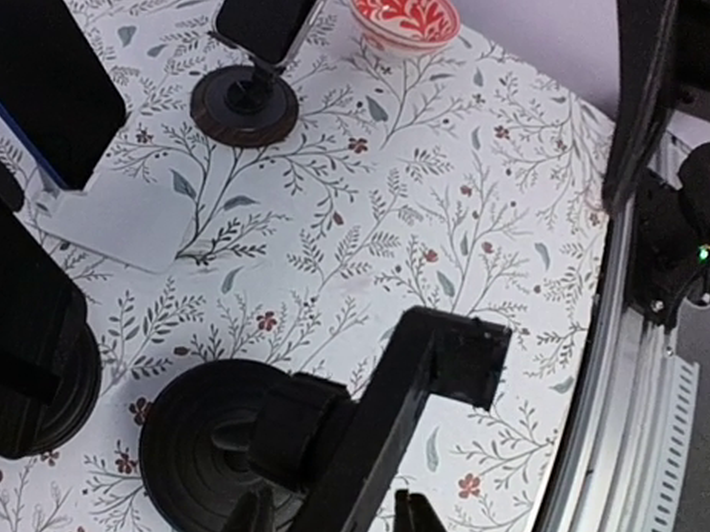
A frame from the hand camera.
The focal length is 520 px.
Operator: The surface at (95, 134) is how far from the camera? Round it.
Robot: 0.27 metres
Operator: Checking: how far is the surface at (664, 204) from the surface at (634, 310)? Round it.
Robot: 0.12 metres
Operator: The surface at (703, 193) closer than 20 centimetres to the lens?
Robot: nope
